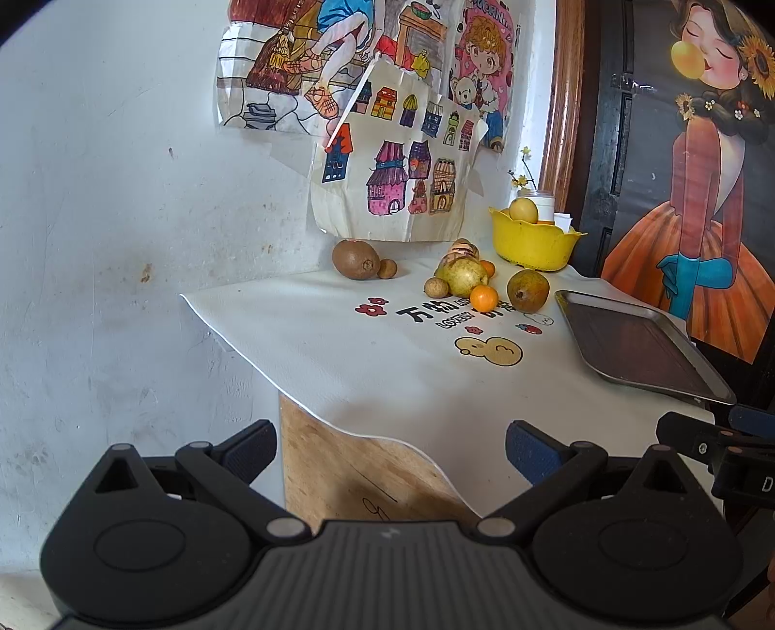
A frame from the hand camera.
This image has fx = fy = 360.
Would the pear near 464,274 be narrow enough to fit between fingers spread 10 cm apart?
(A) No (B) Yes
(B) Yes

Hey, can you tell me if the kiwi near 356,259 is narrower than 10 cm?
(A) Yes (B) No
(A) Yes

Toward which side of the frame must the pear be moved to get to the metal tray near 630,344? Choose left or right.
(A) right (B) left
(A) right

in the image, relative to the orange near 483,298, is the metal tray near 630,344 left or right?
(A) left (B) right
(B) right

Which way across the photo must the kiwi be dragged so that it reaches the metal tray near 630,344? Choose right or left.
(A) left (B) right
(B) right

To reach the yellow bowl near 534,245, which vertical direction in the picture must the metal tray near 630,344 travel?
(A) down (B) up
(B) up

